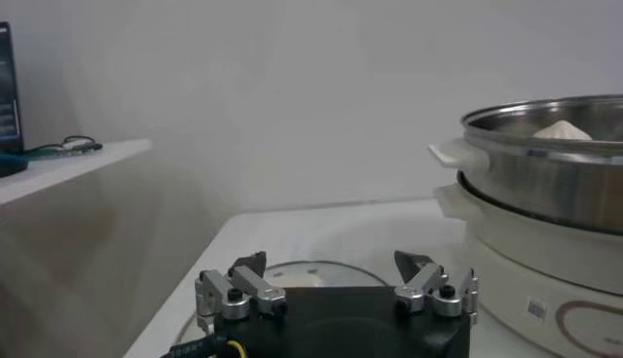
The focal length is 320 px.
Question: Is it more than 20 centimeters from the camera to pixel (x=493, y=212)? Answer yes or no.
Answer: yes

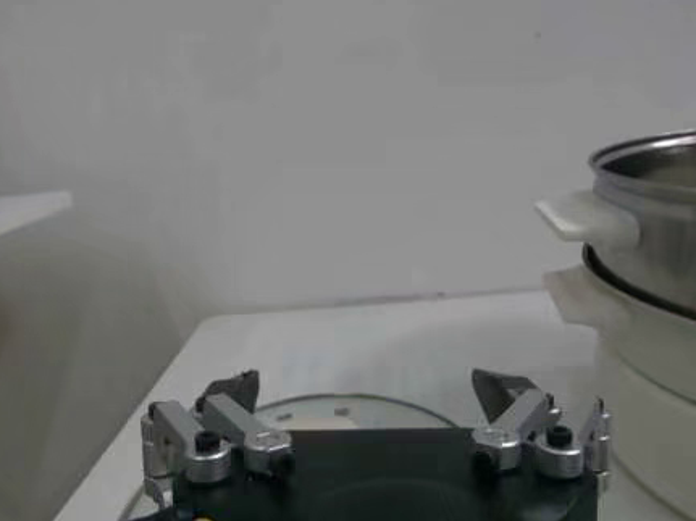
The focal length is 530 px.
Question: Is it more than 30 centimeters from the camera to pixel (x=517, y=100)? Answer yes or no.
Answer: yes

